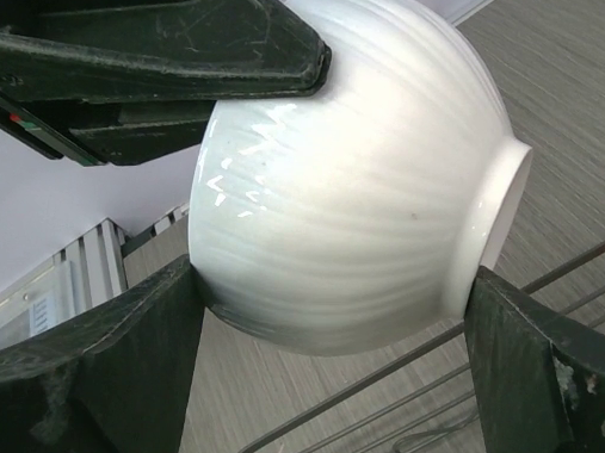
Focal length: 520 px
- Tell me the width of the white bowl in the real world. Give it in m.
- 0.081 m
